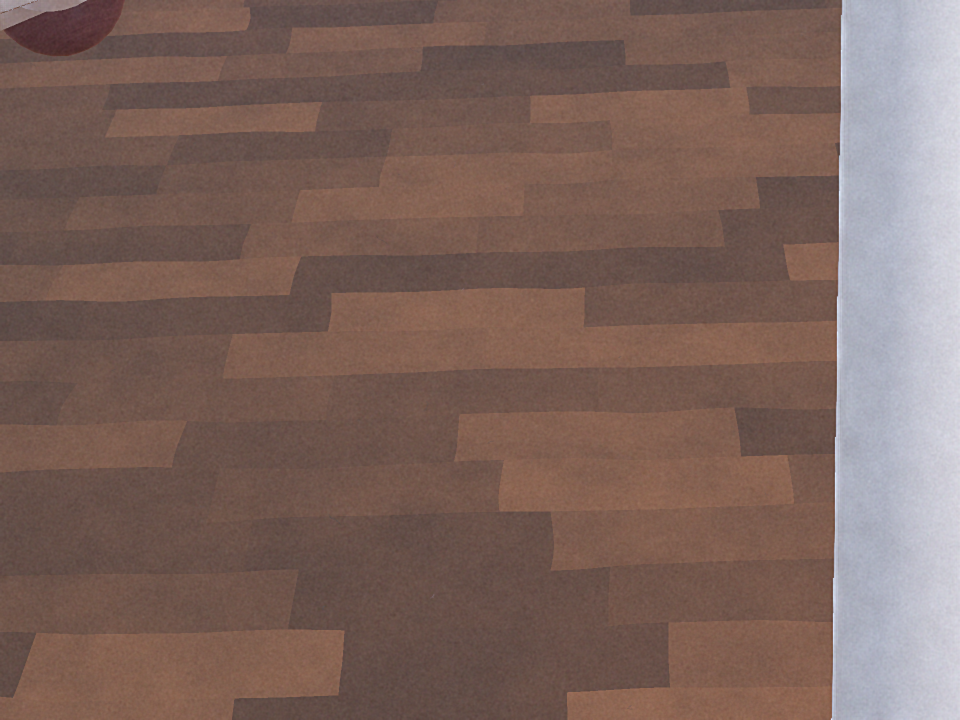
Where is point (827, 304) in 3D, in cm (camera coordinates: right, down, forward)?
(24.2, -3.9, 142.8)

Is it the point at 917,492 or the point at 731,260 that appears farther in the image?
the point at 731,260

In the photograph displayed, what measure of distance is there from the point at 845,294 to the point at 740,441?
2.214 ft

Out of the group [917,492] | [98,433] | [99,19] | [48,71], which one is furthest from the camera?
[48,71]

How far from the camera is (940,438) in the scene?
0.62 metres

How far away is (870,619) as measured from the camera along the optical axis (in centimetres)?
66.8

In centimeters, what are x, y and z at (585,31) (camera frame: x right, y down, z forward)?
(9.5, -29.6, 184.9)

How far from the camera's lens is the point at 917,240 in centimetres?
58.7

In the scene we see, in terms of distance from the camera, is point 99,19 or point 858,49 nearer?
point 858,49

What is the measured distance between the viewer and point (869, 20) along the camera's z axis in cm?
56.8

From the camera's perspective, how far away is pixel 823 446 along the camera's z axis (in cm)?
128.5

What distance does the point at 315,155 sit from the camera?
5.479ft

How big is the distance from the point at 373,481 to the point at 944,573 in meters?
0.67

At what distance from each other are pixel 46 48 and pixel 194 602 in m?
0.35

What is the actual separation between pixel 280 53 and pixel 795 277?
600 millimetres

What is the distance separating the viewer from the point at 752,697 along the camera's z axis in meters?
1.09

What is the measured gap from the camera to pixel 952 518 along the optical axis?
630 millimetres

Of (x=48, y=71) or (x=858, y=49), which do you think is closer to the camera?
(x=858, y=49)

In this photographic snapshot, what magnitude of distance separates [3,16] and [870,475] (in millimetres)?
472

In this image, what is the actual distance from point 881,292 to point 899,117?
0.06 meters

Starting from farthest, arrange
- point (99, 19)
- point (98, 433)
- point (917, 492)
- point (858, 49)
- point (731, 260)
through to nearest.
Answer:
1. point (731, 260)
2. point (98, 433)
3. point (99, 19)
4. point (917, 492)
5. point (858, 49)

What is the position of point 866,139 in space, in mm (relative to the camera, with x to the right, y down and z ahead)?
(111, -63, 586)

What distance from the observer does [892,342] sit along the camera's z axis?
1.997ft
